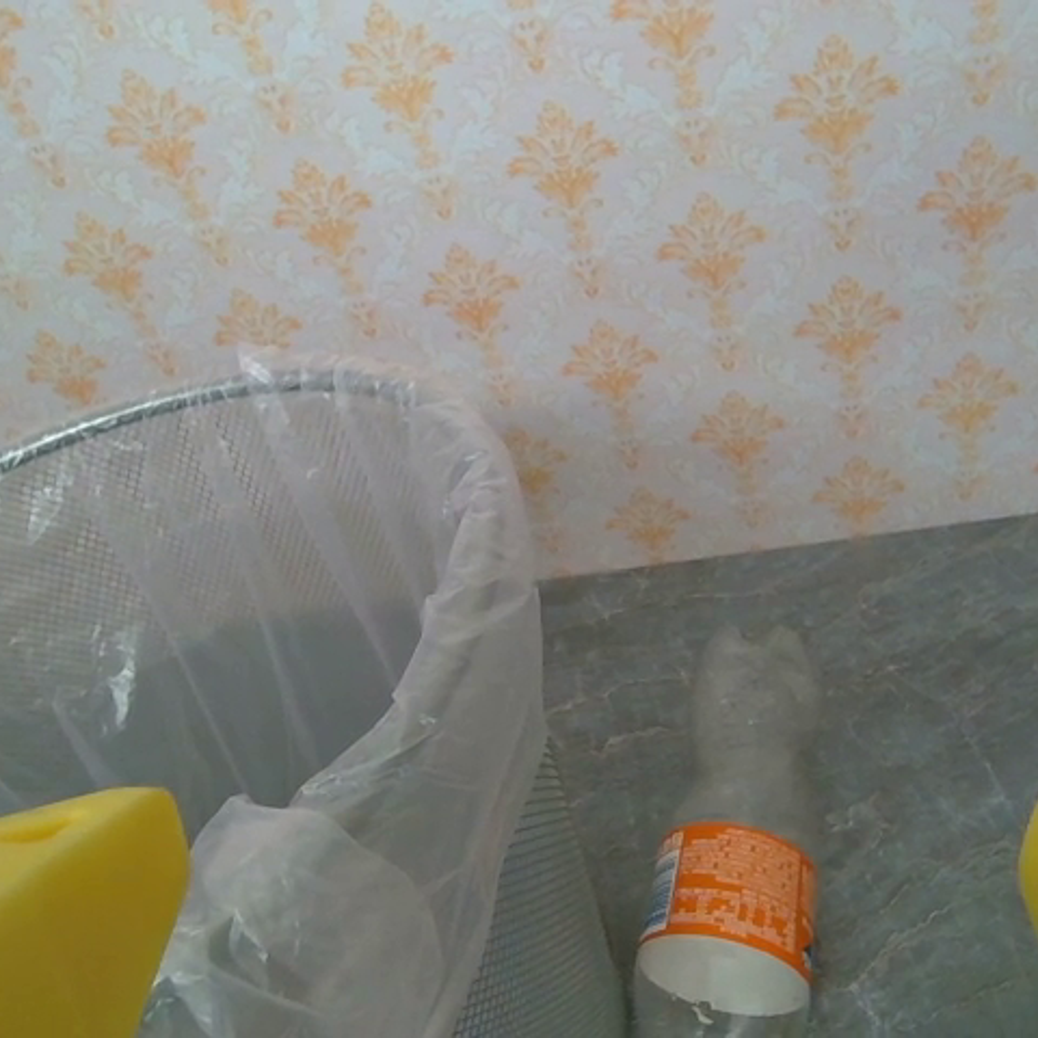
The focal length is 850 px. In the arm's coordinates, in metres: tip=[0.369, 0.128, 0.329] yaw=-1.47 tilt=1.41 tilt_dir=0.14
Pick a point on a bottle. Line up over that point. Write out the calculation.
Bottle: pixel (725, 961)
Going straight down, the gripper lands: below the picture
Offset right in the picture ≈ -0.012 m
Offset up in the picture ≈ 0.107 m
Picture right, in the arm's axes = (cos(yaw), sin(yaw)) = (cos(-1.47), sin(-1.47)) = (0.101, -0.995)
Picture up, in the arm's axes = (-sin(yaw), cos(yaw)) = (0.995, 0.101)
Move = offset right · picture right + offset up · picture up = -0.012 · (0.101, -0.995) + 0.107 · (0.995, 0.101) = (0.105, 0.023) m
Target = tip + move = (0.369, 0.128) + (0.105, 0.023) = (0.474, 0.151) m
Distance to move = √(0.105² + 0.023²) = 0.107 m
Lined up already (within 0.02 m)? 0.107 ≥ 0.02, so no
